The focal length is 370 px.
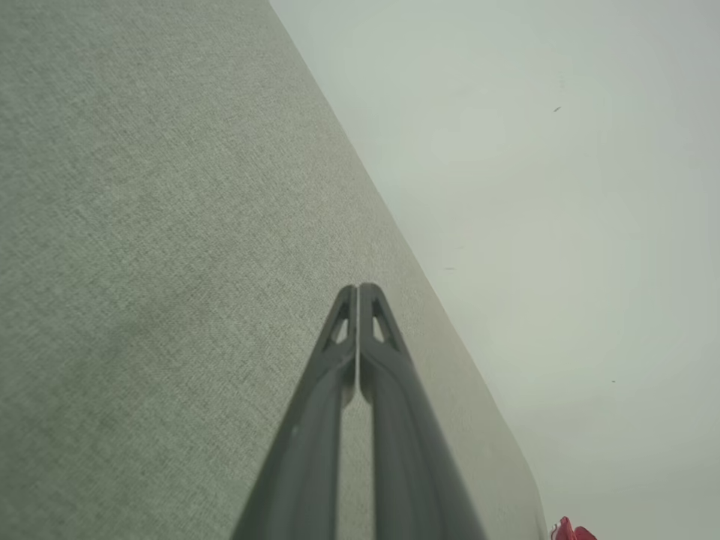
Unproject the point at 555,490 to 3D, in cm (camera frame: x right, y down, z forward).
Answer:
(51.7, 58.4, 92.5)

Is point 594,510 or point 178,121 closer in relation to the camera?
point 178,121

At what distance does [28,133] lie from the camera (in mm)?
139

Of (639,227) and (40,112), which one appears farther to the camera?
(639,227)

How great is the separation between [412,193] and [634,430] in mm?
736

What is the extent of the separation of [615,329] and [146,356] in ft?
2.549

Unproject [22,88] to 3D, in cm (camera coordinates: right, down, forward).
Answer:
(-14.0, -7.5, 14.3)

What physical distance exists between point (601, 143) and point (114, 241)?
62.1 cm

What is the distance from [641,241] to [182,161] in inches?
26.82

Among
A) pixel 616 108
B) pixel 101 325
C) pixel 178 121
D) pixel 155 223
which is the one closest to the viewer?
pixel 101 325

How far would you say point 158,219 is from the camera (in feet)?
0.578

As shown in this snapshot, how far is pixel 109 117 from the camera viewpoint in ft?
0.569

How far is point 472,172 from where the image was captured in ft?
1.904

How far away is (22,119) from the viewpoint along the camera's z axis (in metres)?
0.139

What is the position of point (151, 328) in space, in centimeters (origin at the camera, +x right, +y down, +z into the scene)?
(-9.1, 2.6, 15.4)

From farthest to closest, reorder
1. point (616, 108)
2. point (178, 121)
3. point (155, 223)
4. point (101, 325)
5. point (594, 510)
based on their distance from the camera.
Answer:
1. point (594, 510)
2. point (616, 108)
3. point (178, 121)
4. point (155, 223)
5. point (101, 325)

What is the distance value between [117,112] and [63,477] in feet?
0.537

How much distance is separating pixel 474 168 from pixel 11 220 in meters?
0.564

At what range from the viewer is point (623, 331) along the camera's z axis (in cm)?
67.3

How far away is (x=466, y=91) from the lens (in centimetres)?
52.8

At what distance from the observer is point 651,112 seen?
19.92 inches

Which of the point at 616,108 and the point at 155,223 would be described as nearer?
the point at 155,223

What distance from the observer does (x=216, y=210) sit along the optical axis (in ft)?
0.692
